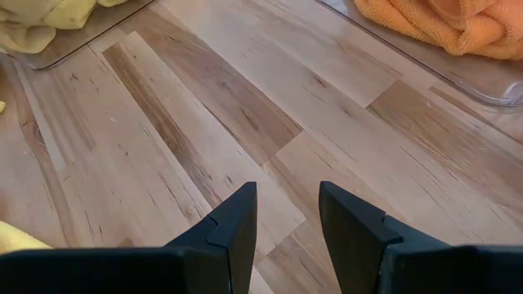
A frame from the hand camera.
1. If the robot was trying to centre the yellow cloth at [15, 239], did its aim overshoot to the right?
yes
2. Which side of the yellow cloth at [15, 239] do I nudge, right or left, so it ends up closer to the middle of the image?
left
